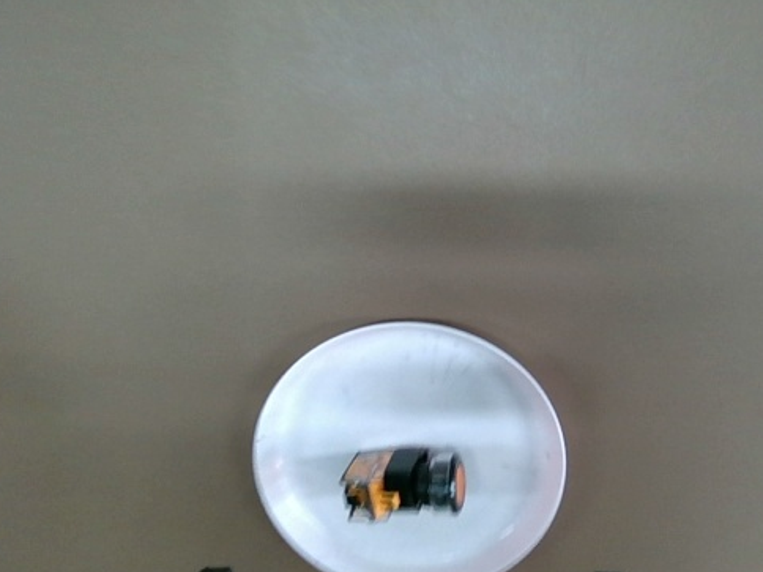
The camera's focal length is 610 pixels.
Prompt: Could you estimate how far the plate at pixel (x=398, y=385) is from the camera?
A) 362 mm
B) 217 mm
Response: A

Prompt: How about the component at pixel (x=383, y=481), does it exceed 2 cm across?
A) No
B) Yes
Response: B

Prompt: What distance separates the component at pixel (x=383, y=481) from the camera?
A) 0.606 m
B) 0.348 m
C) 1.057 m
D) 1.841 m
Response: B

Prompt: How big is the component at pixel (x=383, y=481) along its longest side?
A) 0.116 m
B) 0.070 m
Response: B

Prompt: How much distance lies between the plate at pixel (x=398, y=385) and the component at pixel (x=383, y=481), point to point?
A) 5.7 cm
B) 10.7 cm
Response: A

